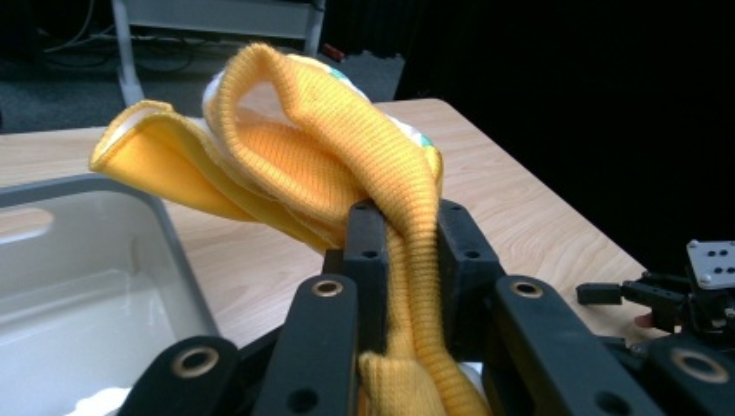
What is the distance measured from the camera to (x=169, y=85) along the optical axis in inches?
61.28

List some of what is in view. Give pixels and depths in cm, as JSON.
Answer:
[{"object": "yellow knit", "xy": [347, 148], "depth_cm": 10.2}]

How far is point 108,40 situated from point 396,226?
2.021 metres

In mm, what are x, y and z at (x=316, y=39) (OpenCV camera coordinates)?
(-233, -764, 1691)

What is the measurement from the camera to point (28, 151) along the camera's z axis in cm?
33.3

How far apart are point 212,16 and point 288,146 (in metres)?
1.621

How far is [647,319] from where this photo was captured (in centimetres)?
37.5

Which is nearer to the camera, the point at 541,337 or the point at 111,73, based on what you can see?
the point at 541,337

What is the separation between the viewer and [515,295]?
6.9cm

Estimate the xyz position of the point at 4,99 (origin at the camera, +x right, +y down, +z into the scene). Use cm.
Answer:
(-121.0, -36.2, 124.7)

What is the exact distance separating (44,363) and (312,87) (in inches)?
9.87

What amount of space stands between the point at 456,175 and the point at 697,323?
0.938 ft

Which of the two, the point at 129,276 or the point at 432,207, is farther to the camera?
the point at 129,276

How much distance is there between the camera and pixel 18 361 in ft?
0.730

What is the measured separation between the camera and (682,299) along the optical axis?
0.337 metres

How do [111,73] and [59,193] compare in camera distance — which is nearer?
[59,193]

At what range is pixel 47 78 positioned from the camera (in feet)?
4.532

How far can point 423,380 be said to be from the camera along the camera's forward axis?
7.6 cm
